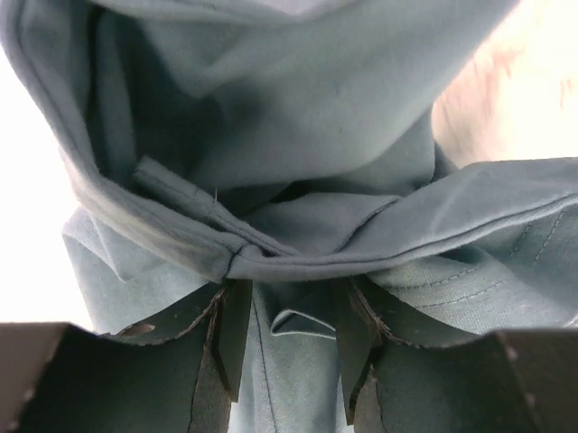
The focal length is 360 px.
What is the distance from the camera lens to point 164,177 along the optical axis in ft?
0.423

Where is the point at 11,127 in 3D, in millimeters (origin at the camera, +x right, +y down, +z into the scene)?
(-118, -38, 146)

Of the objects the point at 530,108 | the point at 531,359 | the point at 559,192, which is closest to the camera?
the point at 531,359

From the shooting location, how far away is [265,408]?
0.145 m

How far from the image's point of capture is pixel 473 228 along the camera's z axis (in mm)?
114

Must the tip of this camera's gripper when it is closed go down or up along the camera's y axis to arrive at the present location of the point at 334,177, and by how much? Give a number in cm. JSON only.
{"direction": "up", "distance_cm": 3.5}

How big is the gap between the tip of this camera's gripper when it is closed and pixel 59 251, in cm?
10.9

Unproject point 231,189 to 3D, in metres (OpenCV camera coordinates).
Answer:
(-0.024, -0.011, 0.136)

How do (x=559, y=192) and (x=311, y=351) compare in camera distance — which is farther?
(x=311, y=351)

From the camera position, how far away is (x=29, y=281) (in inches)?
6.64

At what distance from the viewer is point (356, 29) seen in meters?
0.119

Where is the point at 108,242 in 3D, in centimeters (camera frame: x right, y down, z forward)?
(-7.1, 0.9, 13.5)

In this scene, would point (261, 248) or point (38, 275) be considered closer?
point (261, 248)

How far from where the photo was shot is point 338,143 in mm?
132

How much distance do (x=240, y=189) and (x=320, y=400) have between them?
0.094 meters

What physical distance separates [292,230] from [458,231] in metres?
0.056

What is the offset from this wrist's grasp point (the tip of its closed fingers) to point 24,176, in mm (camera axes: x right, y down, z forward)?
(-116, -37, 3)

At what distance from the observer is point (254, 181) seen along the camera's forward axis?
13.6 cm

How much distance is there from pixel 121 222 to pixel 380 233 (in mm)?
86

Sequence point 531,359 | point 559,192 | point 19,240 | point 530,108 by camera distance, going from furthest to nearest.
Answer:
point 19,240
point 530,108
point 559,192
point 531,359

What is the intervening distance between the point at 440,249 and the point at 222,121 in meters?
0.090

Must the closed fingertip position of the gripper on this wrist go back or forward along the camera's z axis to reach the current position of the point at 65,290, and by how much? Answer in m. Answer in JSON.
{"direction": "forward", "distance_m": 0.020}

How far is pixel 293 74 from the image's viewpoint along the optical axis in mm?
126

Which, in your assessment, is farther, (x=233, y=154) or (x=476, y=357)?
(x=233, y=154)

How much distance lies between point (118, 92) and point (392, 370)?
4.98 inches

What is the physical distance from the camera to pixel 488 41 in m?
0.129

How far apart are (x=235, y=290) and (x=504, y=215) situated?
90 mm
